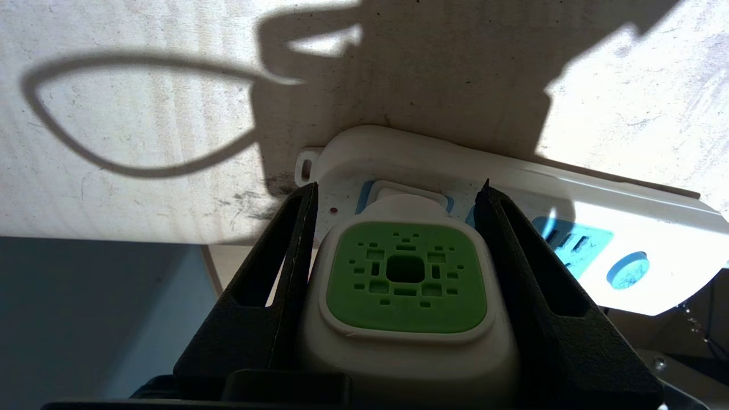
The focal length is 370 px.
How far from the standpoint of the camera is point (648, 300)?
16.4 cm

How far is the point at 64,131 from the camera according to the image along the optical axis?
156 mm

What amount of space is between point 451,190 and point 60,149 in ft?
0.555

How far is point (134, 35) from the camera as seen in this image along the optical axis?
0.429 feet

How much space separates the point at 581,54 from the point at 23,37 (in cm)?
20.0

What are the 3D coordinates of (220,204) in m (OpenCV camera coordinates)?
(-0.070, -0.002, 0.178)

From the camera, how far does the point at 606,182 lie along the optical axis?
0.149m

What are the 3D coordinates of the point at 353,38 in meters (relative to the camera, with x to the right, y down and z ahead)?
(-0.004, -0.060, 0.129)

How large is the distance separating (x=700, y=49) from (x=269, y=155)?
0.538ft

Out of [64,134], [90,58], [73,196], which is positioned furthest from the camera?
[73,196]

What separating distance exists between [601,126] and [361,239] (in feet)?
0.379

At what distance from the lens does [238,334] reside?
0.225ft

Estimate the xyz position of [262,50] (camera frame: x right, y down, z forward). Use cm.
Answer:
(-3.7, -5.7, 13.3)

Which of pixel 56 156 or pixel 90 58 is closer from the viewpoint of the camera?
pixel 90 58

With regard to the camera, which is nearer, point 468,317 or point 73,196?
point 468,317

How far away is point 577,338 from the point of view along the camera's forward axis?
2.64 inches

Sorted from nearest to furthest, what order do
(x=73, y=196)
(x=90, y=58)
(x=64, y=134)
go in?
(x=90, y=58)
(x=64, y=134)
(x=73, y=196)

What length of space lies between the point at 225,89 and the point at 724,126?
7.66 inches

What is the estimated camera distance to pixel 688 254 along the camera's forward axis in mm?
147

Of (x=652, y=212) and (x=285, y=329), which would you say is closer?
(x=285, y=329)

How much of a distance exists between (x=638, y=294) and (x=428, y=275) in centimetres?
13.5

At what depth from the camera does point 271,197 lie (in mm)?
173

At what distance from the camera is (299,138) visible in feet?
0.503
